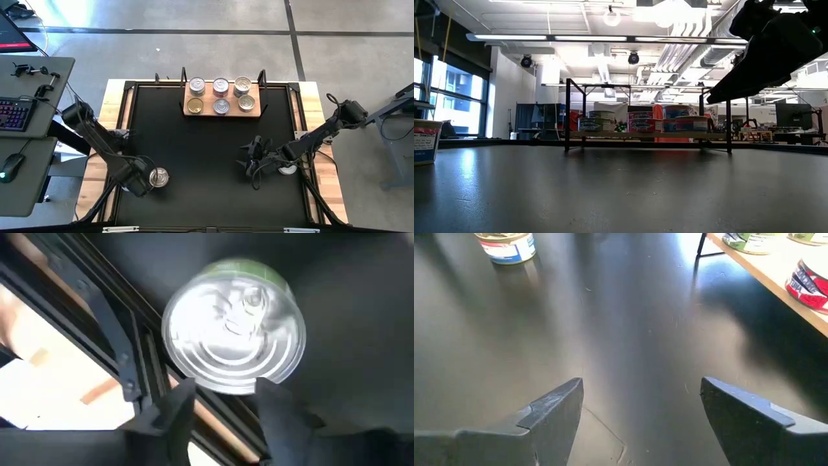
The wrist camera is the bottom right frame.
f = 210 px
### In which lateral direction, left or right, does the blue-and-red labelled tin near 508,246 sit relative to the gripper?
Left, that's it.

### how much further forward from fingertips to the blue-and-red labelled tin near 508,246
26.6 cm from the fingertips.

### In the wrist cam view, is the blue-and-red labelled tin near 508,246 up or down from where the gripper points, and by how much?
Around 9.4 cm up, I think.

